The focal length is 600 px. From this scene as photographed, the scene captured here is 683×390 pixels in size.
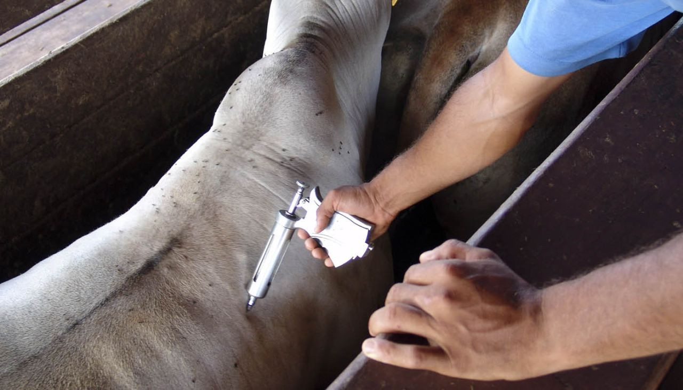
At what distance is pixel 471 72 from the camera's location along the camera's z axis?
5.50 ft

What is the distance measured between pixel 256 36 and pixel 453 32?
64 cm

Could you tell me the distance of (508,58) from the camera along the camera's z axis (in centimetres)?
102

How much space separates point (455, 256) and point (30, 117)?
1094 mm

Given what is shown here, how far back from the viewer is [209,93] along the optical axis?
1.88m

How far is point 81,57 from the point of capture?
1.46m

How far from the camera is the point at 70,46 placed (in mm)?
1435

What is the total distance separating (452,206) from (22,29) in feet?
3.99

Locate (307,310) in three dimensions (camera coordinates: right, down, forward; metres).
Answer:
(-0.07, 0.22, 1.16)

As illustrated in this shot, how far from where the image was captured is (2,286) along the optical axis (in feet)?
3.48

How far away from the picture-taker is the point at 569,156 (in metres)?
0.94

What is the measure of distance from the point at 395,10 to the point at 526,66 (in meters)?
1.12

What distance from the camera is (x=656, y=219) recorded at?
860mm

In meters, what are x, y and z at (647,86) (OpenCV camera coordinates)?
(0.51, -0.18, 1.01)

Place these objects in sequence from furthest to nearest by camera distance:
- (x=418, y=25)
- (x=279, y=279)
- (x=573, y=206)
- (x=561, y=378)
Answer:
(x=418, y=25)
(x=279, y=279)
(x=573, y=206)
(x=561, y=378)

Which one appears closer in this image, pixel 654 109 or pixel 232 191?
pixel 654 109

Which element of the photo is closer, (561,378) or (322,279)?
(561,378)

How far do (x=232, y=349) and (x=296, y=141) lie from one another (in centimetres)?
50

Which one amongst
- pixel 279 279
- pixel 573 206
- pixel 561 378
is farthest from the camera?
pixel 279 279

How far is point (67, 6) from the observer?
5.22 feet

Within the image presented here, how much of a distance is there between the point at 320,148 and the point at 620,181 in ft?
2.17

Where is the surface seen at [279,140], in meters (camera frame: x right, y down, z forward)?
(-0.14, -0.12, 1.33)

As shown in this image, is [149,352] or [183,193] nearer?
[149,352]
